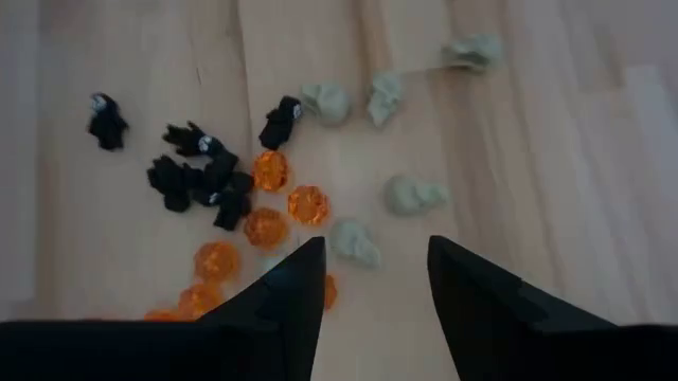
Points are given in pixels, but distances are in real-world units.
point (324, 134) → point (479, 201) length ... 100 millimetres
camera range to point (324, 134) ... 212 millimetres
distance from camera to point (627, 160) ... 203 millimetres
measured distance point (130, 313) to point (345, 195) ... 140 millimetres
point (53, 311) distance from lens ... 197 millimetres
